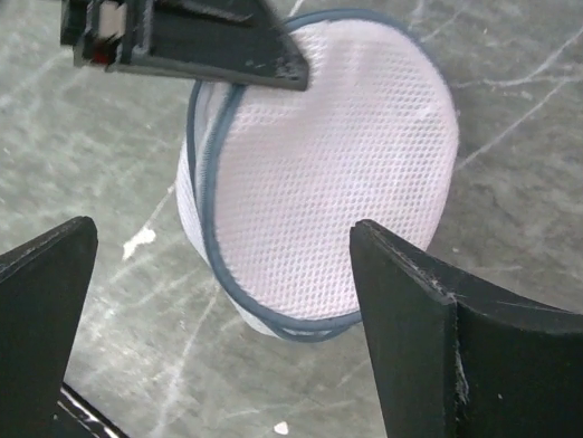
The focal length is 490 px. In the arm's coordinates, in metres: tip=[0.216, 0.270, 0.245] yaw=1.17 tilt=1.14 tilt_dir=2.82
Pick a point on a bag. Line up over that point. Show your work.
Bag: at (307, 161)
Where the gripper would land: (265, 256)
Offset right in the picture ≈ 0.023 m
Offset up in the picture ≈ 0.045 m
Picture right, in the arm's axes = (cos(yaw), sin(yaw)) = (cos(1.17), sin(1.17)) = (0.390, 0.921)
Picture up, in the arm's axes = (-sin(yaw), cos(yaw)) = (-0.921, 0.390)
Move = offset right × picture right + offset up × picture up = 0.023 × (0.390, 0.921) + 0.045 × (-0.921, 0.390) = (-0.032, 0.039) m
Goal = tip + move = (0.216, 0.270) + (-0.032, 0.039) = (0.184, 0.309) m
Length of the move = √((-0.032)² + 0.039²) = 0.050 m
Lined up before the move (within 0.02 m)? 0.050 ≥ 0.02, so no
